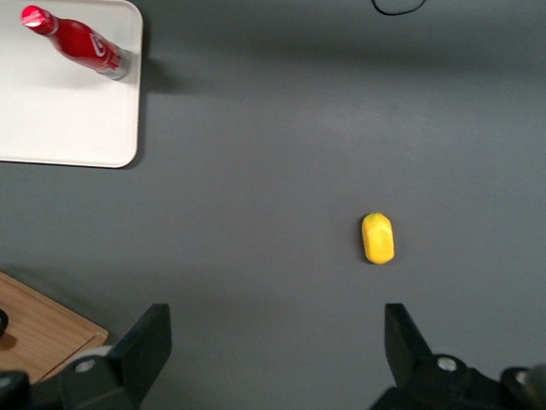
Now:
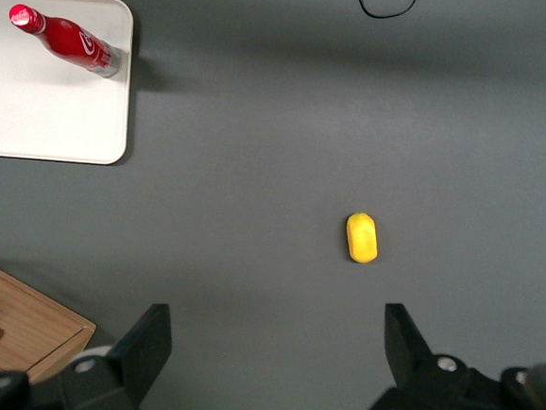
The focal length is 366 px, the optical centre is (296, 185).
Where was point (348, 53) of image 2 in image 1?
[360, 51]
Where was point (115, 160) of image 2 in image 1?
[126, 163]
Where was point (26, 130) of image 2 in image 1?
[36, 135]
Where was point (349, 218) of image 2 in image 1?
[365, 219]
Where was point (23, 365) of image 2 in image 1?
[35, 372]
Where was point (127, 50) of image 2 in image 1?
[136, 52]
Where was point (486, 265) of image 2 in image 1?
[505, 265]
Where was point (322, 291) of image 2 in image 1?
[338, 293]
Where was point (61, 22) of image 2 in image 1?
[73, 23]
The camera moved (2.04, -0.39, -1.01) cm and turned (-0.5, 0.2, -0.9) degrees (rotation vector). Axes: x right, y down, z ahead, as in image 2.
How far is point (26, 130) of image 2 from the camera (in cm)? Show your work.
Match in image 1: (36, 135)
Lens distortion: small
With the camera's turn undone = (36, 135) rotated by (0.5, -0.2, 0.9) degrees = (35, 128)
Parallax in x = 35 - 26 = 9 px, too small to triangulate
Depth by eye: about 59.7 cm
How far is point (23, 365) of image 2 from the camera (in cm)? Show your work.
Match in image 1: (35, 372)
Lens distortion: small
With the camera's turn undone = (35, 372) rotated by (0.5, -0.2, 0.9) degrees = (31, 364)
Parallax in x = 31 - 23 = 8 px, too small to triangulate
Depth by eye: about 47.4 cm
